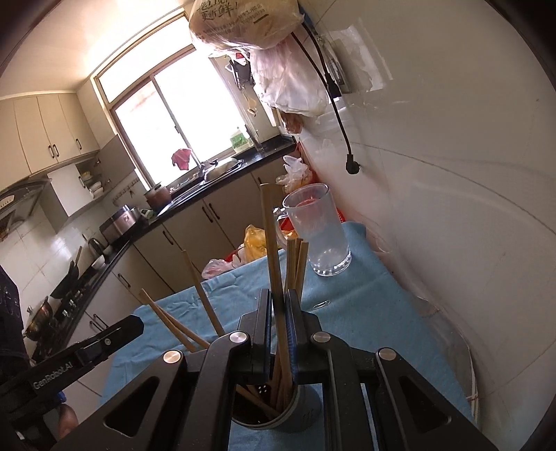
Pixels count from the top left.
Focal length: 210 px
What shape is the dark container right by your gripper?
Round, like an open cylinder.

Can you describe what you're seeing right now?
I see a kitchen at a tilted angle, with my gripper over a dark holder of wooden utensils on a blue table, a clear pitcher nearby, and a counter with cabinets beneath a bright window.

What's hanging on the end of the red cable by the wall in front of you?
The cable hanging by the wall is black, not red, and it ends in a small black connector or socket.

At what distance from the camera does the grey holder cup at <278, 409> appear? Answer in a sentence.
The estimated depth of the grey holder cup at <278, 409> from the camera is 0.16 metres.

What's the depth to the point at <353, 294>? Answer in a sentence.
In this image, the depth of the point at <353, 294> is roughly 0.32 metres.

